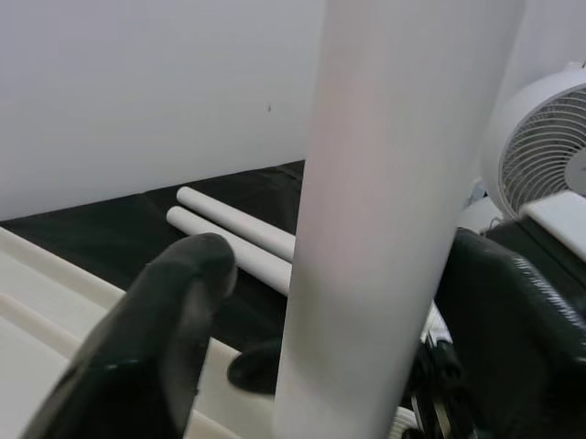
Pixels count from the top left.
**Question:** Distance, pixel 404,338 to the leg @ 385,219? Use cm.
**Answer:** Around 3.0 centimeters, point to point.

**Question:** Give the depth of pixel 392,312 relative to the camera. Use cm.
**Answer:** Roughly 7.8 centimeters.

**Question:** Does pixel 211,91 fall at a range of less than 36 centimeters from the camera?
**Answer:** No.

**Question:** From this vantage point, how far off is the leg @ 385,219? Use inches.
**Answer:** 2.8 inches from the camera.

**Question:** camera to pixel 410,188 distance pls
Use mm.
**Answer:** 70 millimeters, roughly.

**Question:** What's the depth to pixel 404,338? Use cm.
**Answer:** Somewhere near 8.4 centimeters.

